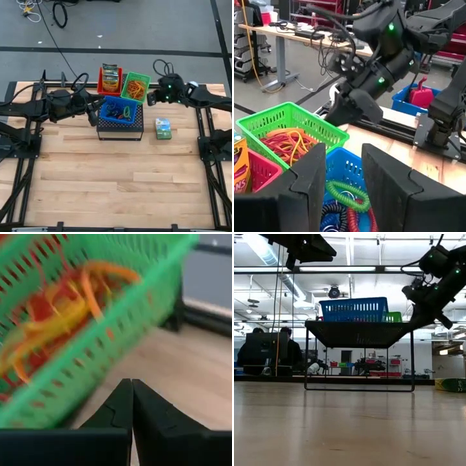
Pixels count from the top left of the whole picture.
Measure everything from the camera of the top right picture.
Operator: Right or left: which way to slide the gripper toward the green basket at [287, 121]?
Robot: left
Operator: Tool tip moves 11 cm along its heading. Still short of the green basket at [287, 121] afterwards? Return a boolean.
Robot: True
